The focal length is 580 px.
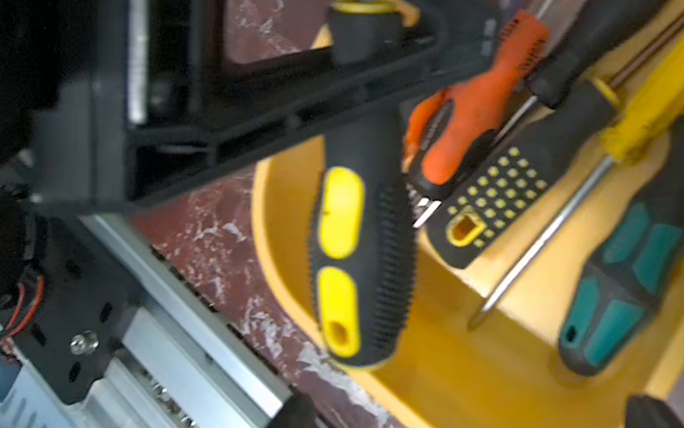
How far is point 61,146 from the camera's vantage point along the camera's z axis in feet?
0.345

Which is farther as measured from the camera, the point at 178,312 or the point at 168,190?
the point at 178,312

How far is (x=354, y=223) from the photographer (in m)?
0.134

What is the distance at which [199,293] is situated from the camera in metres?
0.353

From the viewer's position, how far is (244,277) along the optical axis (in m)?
0.331

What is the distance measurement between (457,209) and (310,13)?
143 millimetres

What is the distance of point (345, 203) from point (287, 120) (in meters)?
0.026

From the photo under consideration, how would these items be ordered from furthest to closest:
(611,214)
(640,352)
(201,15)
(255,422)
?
(255,422)
(611,214)
(640,352)
(201,15)

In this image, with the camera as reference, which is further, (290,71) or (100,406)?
(100,406)

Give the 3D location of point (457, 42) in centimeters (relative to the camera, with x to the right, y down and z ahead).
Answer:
(2.5, -3.5, 12.0)

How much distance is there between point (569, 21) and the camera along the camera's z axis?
0.756 feet

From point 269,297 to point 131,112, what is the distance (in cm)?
22.5

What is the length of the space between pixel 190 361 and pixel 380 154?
0.246 metres

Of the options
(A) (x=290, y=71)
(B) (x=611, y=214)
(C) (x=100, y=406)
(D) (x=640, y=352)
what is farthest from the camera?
(C) (x=100, y=406)

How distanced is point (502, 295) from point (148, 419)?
0.210 metres

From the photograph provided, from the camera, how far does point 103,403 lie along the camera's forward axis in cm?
37.3

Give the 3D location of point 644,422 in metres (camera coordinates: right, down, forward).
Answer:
(0.045, 0.029, 0.085)

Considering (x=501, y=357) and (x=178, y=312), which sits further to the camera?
(x=178, y=312)

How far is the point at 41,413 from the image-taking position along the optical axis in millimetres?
398

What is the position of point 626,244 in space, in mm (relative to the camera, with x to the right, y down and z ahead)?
(104, 11, 201)

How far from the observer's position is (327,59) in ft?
0.449

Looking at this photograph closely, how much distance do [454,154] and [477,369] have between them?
0.080 m

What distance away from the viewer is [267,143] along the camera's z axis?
0.116 meters
